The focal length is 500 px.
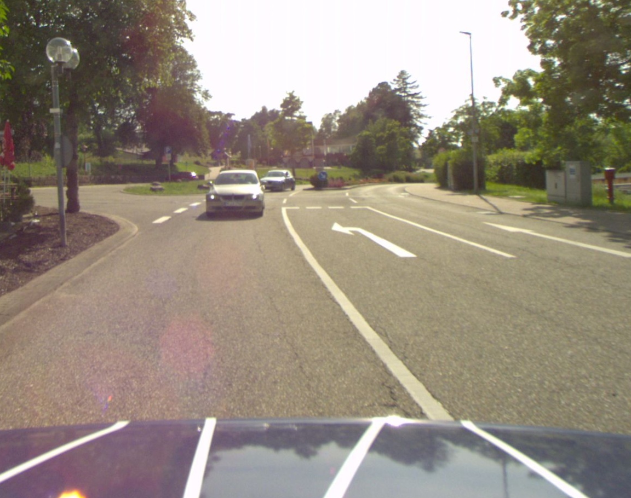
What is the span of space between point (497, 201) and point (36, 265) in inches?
705

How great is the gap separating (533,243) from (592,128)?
9568 millimetres

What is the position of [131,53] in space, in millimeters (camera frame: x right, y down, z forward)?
(-4544, -4755, 11100)

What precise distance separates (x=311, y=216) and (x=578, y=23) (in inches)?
366

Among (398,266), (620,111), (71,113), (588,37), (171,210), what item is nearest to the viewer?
(398,266)

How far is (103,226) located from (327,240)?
583 cm

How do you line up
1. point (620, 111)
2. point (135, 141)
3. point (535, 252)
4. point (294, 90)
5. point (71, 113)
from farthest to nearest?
1. point (135, 141)
2. point (294, 90)
3. point (620, 111)
4. point (71, 113)
5. point (535, 252)

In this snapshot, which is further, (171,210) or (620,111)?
(171,210)

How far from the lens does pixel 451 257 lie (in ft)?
31.2

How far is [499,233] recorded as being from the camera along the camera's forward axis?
12.4m

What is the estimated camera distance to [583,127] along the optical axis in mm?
20973

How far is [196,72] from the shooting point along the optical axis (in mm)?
68539

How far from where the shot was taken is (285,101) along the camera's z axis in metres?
55.0

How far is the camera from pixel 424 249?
396 inches

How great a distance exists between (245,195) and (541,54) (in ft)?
37.5

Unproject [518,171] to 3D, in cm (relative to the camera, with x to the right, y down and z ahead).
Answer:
(1208, -509, 3407)

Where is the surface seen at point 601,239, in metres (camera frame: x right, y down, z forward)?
(5.61, -0.32, 11.79)

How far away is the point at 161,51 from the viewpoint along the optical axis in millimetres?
11186

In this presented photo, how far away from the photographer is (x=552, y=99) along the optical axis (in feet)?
54.2

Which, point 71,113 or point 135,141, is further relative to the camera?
point 135,141

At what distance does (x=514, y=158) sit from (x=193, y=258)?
3091cm

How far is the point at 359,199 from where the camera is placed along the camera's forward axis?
24519mm

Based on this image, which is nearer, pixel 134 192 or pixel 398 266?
pixel 398 266
